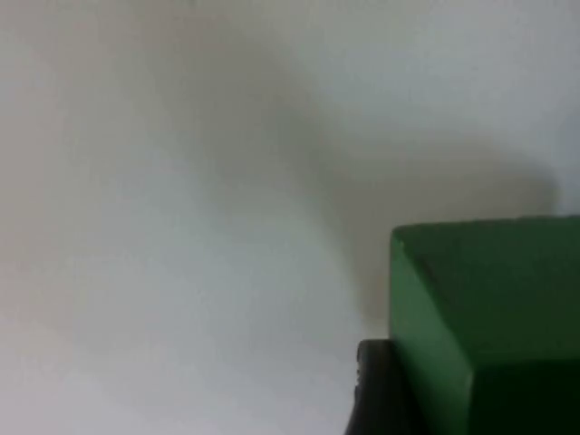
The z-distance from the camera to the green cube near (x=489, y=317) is 0.08 m.
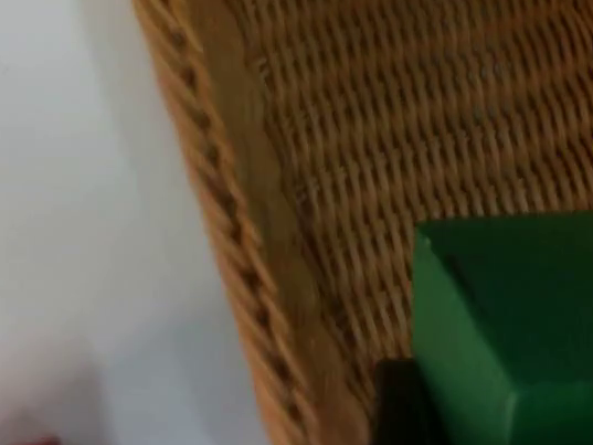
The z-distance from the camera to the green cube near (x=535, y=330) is 0.08 m.
